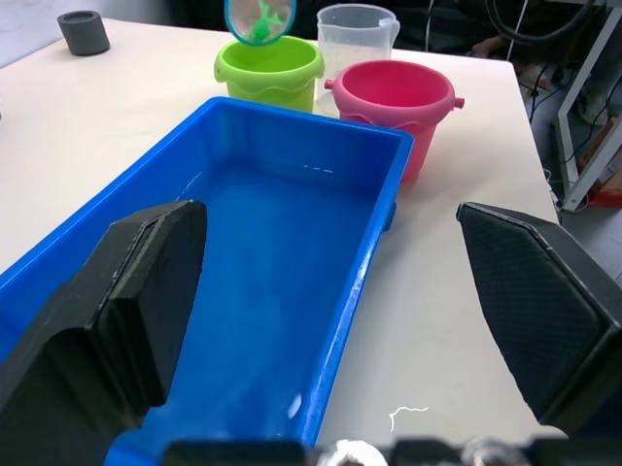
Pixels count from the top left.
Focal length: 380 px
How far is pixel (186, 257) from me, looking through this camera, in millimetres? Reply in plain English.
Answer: The camera sees pixel (186, 257) at a depth of 80 mm.
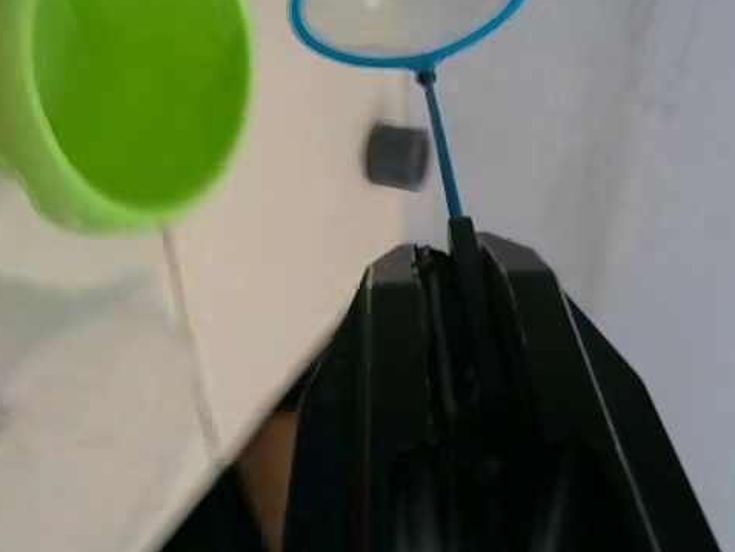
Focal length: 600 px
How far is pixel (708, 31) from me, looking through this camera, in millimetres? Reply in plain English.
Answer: The camera sees pixel (708, 31) at a depth of 506 mm.
